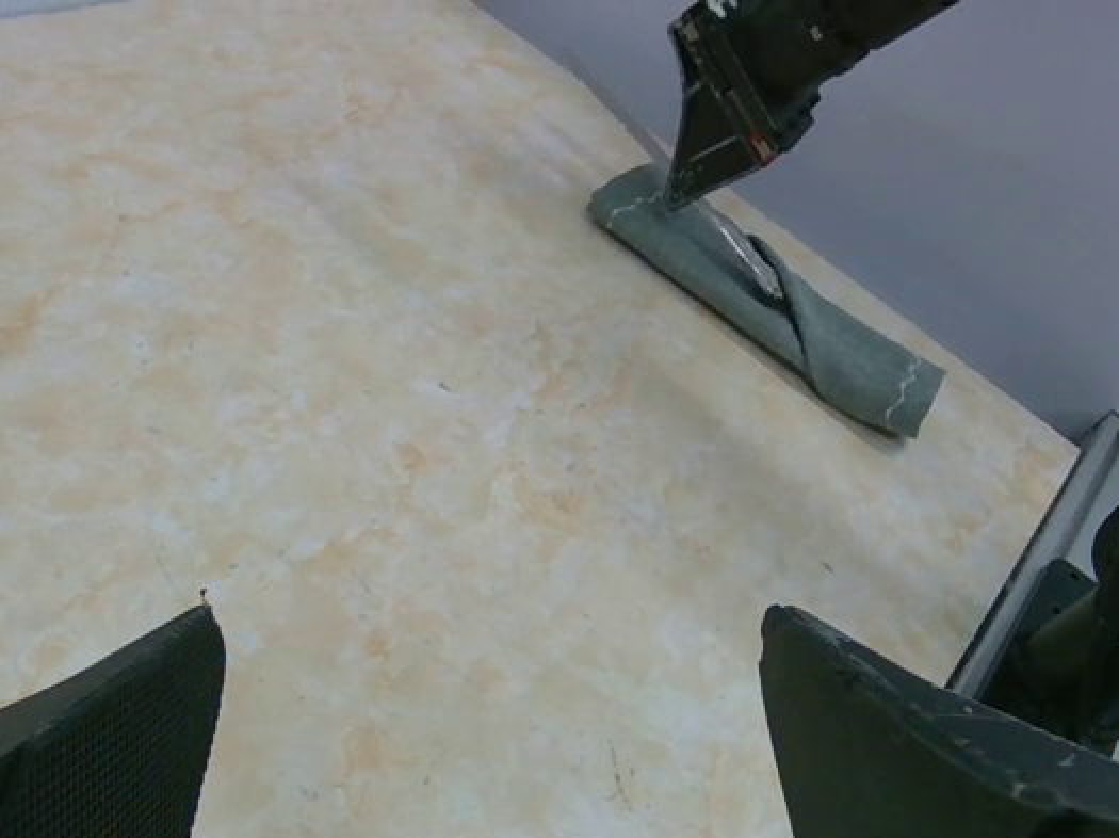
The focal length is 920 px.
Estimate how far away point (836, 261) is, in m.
0.785
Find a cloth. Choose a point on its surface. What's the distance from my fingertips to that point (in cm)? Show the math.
Where the fingertips would meet: at (492, 632), depth ≈ 14.9 cm
Cloth: at (857, 367), depth ≈ 59.6 cm
Forward = object depth - fingertip depth = 59.6 - 14.9 = 44.7 cm
Right of the fingertips ≈ 23.7 cm
Down from the fingertips ≈ -11.3 cm
Total distance = √(forward² + right² + down²) = √(44.7² + 23.7² + (-11.3)²) = 51.8 cm
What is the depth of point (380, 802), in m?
0.361
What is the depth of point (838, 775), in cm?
11.5
